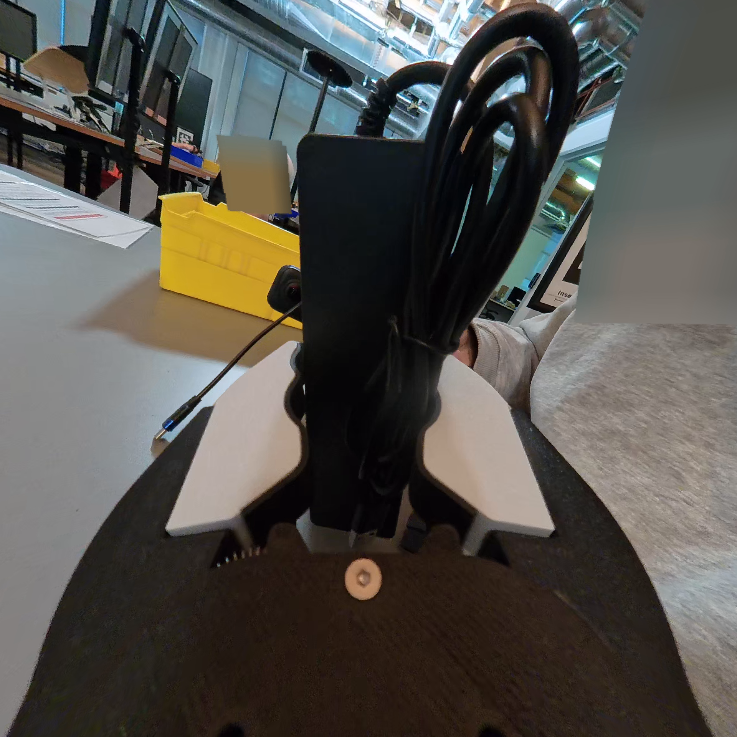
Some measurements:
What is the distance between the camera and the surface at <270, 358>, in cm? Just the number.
11.4
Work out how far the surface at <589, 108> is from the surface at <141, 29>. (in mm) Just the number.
3940
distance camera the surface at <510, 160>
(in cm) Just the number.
6.6
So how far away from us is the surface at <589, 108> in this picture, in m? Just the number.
3.068
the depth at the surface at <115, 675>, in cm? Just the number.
4.1
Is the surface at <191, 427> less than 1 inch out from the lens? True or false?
False
